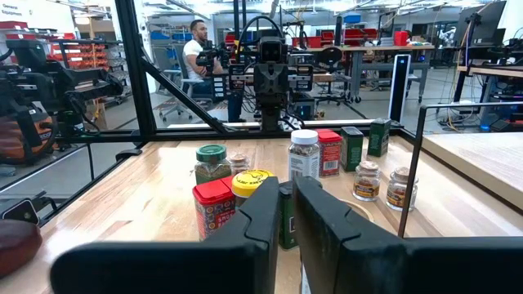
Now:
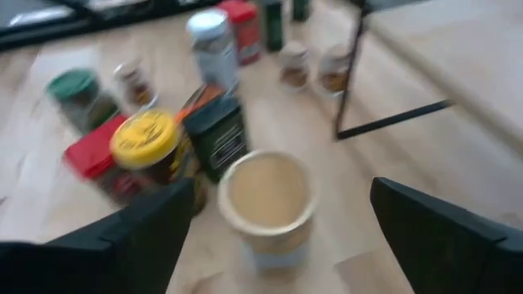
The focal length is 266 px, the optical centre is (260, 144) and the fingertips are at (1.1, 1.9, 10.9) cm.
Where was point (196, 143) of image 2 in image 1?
[282, 201]
